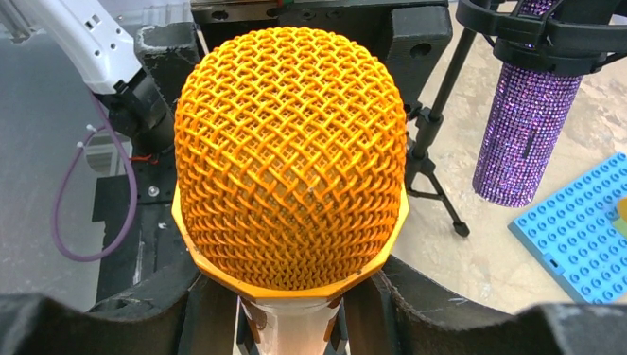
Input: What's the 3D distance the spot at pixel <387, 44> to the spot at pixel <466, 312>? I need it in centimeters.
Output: 10.8 centimetres
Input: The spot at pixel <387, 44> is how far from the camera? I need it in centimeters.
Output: 15.0 centimetres
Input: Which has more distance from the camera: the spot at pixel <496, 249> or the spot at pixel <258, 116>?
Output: The spot at pixel <496, 249>
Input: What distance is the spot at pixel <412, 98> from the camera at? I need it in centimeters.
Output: 17.7 centimetres
